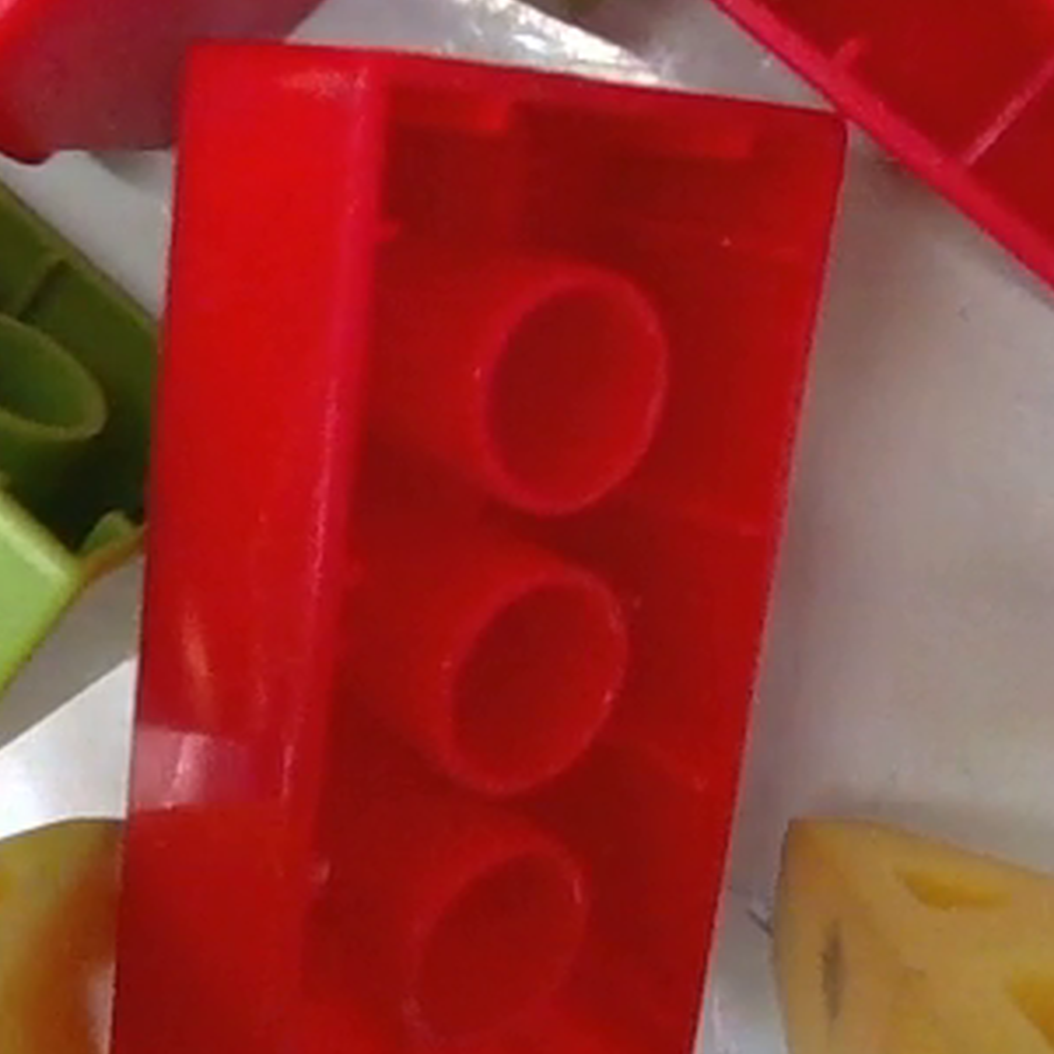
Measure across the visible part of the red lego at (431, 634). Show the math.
True span ≈ 3.5 cm
Edges: (144, 609), (758, 664)
Span in the image = √((758 - 144)² + (664 - 609)²) = 616 px
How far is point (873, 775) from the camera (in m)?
0.094
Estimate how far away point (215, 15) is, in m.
0.085
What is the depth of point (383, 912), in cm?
7.2
